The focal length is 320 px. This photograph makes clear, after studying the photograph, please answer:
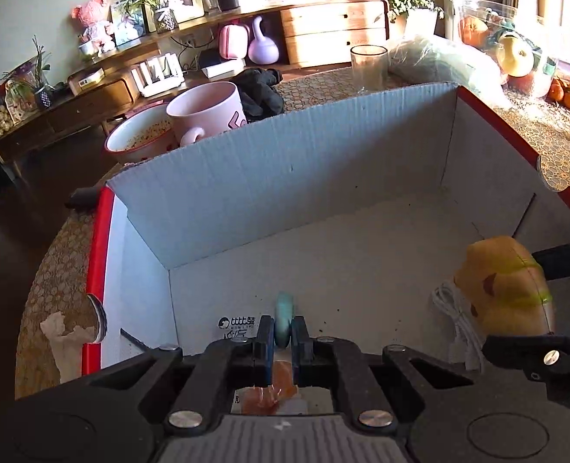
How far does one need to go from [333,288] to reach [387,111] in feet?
0.455

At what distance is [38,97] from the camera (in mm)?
1385

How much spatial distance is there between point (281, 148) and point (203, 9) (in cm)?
171.1

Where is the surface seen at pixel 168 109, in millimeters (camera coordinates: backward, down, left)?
(-318, -132, 125)

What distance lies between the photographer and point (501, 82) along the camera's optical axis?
430 mm

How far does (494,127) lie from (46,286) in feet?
1.515

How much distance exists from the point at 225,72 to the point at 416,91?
1542 millimetres

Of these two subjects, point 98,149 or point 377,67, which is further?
point 98,149

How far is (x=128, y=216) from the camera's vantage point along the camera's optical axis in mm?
223

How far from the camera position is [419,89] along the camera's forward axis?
0.709 feet

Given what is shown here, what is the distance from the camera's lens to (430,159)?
10.22 inches

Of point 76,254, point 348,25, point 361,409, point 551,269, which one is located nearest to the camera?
point 361,409

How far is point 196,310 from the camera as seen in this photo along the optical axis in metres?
0.247

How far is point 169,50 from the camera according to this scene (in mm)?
1513

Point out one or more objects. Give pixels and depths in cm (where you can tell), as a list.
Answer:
- cardboard box [285,174]: 23.7 cm
- glass [368,66]
- bowl [133,140]
- pink mug [207,107]
- white cable [456,317]

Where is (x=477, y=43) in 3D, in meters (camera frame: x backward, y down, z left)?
(-0.412, -0.322, -0.325)

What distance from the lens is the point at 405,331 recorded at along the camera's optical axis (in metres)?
0.209

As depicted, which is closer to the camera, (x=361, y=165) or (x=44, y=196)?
(x=361, y=165)
